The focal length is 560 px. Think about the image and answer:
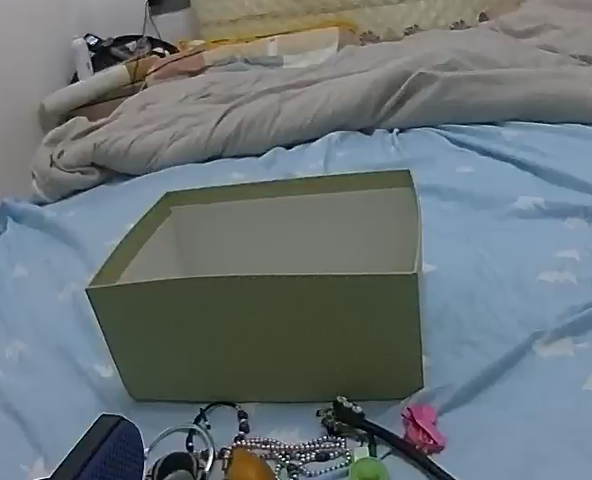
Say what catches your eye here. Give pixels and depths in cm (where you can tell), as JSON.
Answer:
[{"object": "small green charm", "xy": [366, 474], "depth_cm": 32.3}, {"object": "beaded chain", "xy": [300, 452]}, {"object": "open green box", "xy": [267, 330], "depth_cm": 38.5}, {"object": "pink clip", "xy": [425, 425], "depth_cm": 34.7}]

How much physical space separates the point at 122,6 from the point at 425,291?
202.2 centimetres

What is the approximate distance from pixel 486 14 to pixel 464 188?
4.508ft

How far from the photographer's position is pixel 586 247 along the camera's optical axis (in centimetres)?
51.4

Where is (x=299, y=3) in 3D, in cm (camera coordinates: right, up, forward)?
(-0.5, 84.8, 189.4)

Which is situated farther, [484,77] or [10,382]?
[484,77]

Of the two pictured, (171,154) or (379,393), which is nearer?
(379,393)

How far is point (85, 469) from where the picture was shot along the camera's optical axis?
8.9 cm

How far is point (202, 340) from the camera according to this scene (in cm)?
40.0

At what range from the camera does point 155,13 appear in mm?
2075

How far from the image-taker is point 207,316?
1.279 feet

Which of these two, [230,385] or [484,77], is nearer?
[230,385]

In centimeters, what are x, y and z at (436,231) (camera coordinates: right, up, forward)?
(15.2, 0.9, 59.9)

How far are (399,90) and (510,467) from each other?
28.65 inches

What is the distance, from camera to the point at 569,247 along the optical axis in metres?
0.521

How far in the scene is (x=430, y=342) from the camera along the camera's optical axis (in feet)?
1.450

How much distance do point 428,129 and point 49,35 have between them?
150.5cm

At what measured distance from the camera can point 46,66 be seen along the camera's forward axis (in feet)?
5.781
